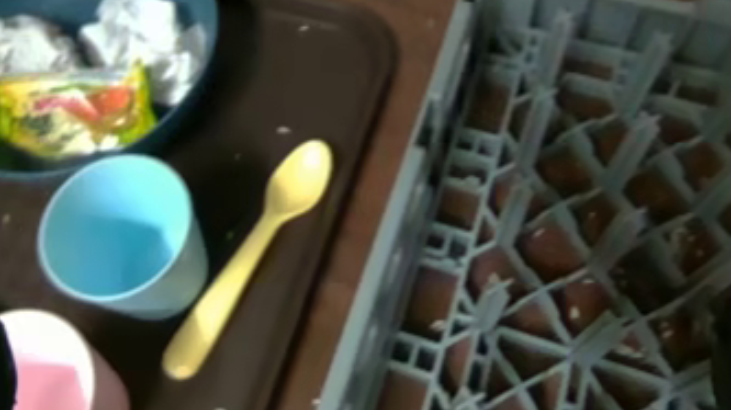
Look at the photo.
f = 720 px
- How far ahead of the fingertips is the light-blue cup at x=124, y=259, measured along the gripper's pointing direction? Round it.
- 10in.
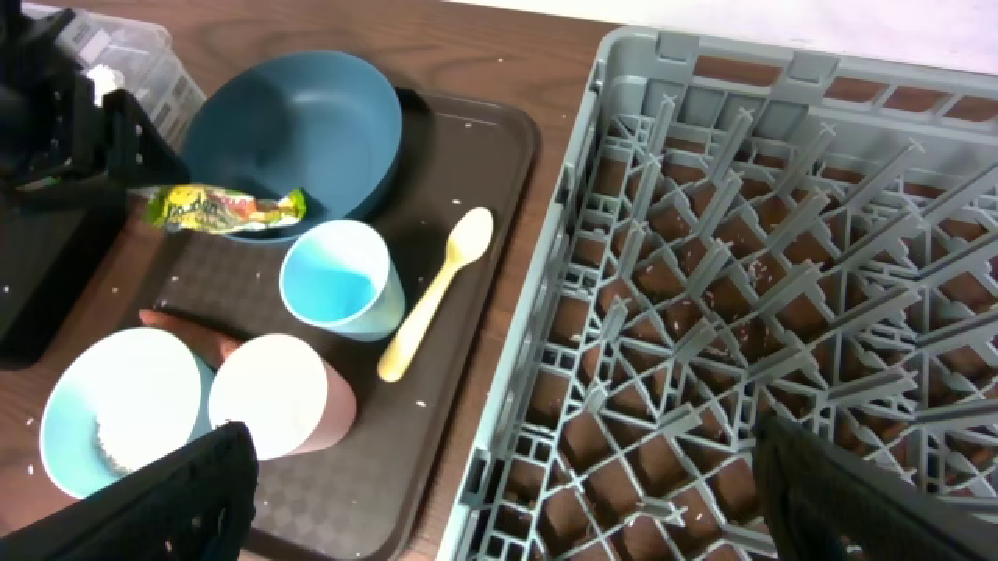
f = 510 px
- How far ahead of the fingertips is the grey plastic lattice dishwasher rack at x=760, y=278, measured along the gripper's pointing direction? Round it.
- 11in.
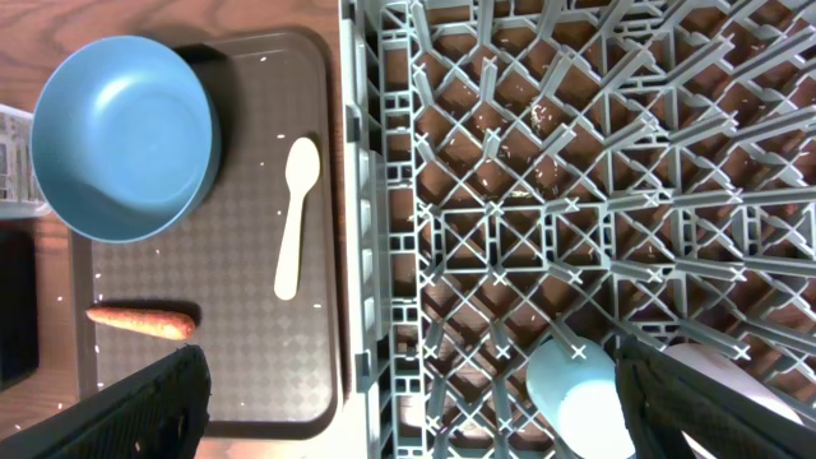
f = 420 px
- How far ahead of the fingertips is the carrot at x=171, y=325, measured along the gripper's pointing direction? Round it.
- 10in.
